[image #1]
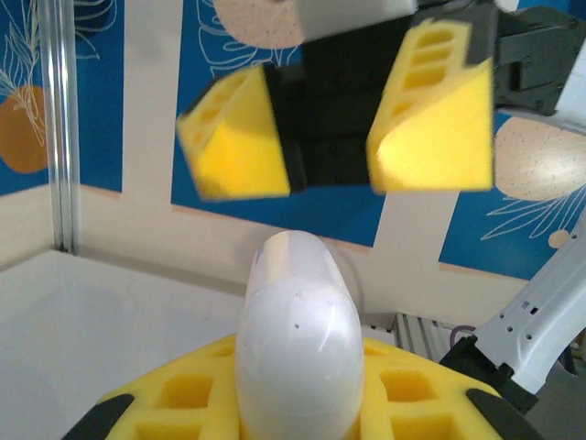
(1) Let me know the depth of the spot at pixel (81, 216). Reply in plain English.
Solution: About 0.788 meters.
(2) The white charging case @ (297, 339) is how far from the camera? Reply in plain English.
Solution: 0.051 meters or so.
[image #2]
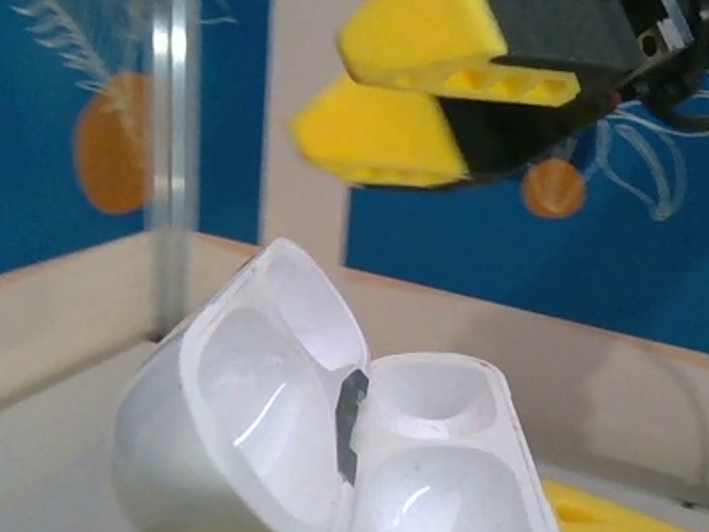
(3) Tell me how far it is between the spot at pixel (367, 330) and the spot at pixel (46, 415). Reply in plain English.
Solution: approx 0.342 meters
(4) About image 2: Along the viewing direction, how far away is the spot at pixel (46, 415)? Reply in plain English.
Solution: 0.715 meters or so.
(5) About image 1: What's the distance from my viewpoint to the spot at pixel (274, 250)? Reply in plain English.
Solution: I'd say 0.081 meters.
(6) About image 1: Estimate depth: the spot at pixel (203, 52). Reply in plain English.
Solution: Somewhere near 0.643 meters.
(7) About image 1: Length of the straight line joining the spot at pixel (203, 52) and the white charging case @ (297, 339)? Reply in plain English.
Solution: 0.690 meters
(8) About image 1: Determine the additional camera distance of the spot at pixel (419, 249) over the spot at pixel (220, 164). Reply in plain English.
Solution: Around 0.552 meters, I think.
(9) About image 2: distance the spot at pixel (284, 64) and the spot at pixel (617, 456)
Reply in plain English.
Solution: Best guess: 0.563 meters.
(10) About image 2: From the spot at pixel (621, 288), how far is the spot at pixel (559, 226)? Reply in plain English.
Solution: Looks like 0.088 meters.
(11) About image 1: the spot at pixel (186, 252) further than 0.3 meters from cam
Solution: Yes
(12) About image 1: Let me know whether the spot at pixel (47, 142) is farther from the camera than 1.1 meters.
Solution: No
